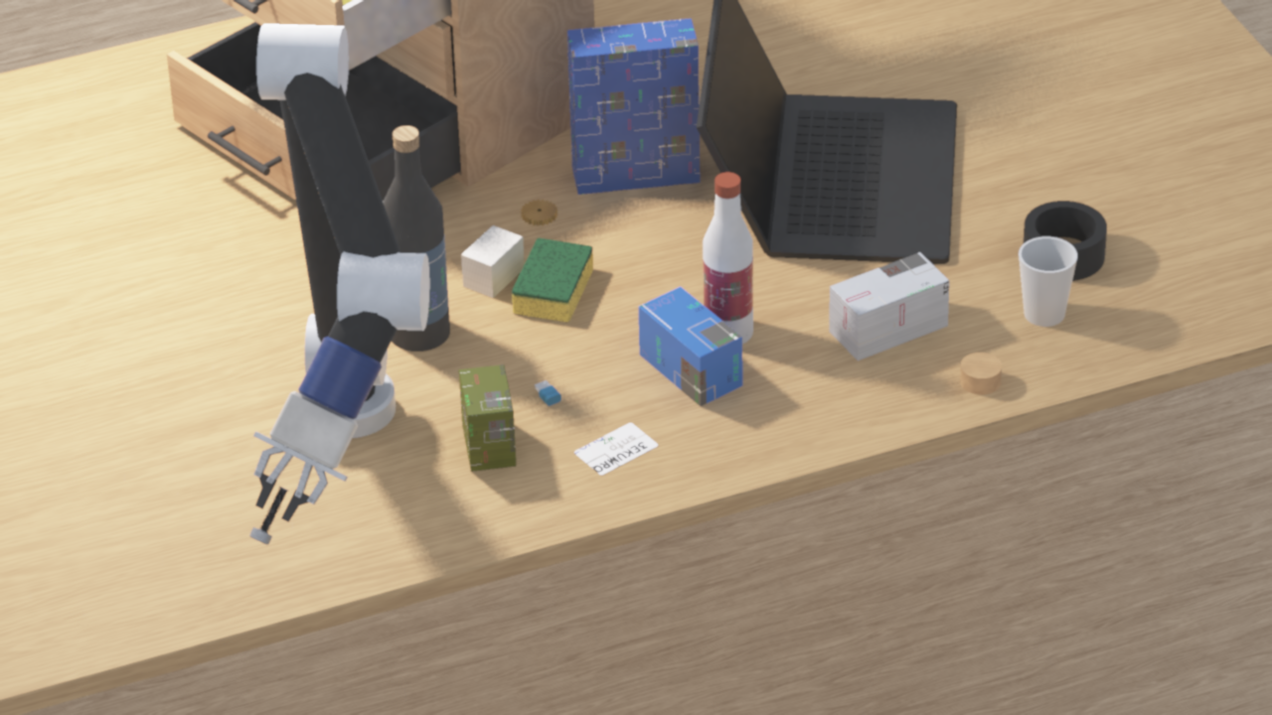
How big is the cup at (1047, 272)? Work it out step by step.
Actual span ~ 10.8 cm
Endpoints: (1047, 237), (1047, 326)
Apparent span = 326 - 237 = 89 px
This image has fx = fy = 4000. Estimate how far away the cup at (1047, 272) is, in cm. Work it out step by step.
Distance = focal length * actual span / apparent span = 4000 * 10.8 / 89 = 485.4 cm
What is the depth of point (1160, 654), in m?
5.548
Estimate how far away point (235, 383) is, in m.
4.823
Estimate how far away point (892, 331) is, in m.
4.835
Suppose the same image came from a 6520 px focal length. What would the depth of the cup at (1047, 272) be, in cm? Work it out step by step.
Distance = focal length * actual span / apparent span = 6520 * 10.8 / 89 = 791.2 cm
